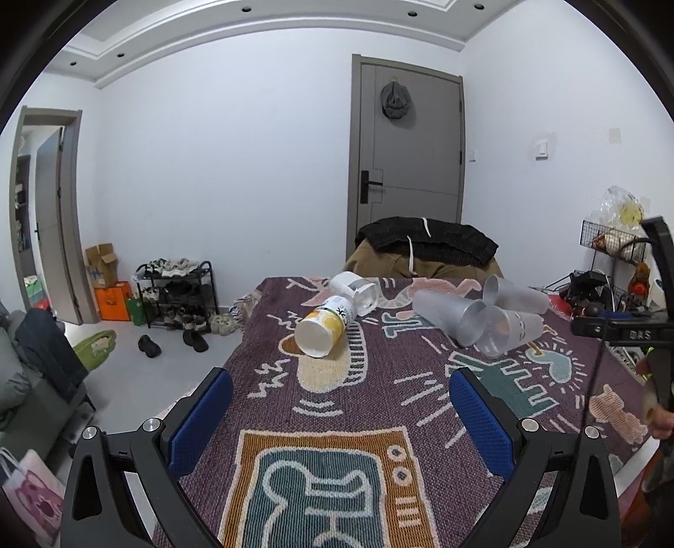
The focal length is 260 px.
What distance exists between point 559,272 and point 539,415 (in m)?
1.022

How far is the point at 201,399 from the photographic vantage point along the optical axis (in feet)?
0.261

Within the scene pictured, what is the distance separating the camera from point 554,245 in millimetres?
905

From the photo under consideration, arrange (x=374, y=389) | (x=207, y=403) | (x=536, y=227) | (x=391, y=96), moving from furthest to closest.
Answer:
(x=391, y=96) → (x=536, y=227) → (x=374, y=389) → (x=207, y=403)

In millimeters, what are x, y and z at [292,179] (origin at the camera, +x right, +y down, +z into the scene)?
(-325, -785, 1662)

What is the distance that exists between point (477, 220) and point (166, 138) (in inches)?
95.38

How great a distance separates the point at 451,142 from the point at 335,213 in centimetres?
107.6

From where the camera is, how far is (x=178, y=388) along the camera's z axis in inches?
47.72

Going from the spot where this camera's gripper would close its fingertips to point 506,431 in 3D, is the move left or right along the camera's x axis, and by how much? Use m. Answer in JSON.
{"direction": "right", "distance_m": 0.054}

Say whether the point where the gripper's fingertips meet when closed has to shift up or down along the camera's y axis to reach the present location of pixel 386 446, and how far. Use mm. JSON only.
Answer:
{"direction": "down", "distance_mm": 129}

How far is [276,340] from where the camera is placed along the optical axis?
42.3 centimetres

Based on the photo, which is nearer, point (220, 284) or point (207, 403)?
point (207, 403)

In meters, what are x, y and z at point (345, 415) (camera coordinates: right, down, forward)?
(0.007, 0.145, 0.284)

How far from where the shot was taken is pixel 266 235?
1.801m

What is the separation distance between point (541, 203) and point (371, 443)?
1.368 meters

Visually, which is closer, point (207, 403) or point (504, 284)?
point (207, 403)

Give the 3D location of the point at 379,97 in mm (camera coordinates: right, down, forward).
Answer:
(290, -1397, 1459)

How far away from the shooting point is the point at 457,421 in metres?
0.267

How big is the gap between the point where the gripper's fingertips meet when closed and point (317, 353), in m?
0.267

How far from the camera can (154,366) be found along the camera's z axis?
1339mm

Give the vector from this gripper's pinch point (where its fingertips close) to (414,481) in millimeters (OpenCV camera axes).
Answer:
(74, 149, 65)

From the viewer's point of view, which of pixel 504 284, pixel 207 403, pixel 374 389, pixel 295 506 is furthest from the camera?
pixel 504 284

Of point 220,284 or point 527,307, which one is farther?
point 220,284

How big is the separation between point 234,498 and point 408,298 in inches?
21.36

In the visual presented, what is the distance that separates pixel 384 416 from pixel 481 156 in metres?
1.844

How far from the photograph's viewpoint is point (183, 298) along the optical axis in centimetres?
167.0

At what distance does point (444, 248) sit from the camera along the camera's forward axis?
0.832m
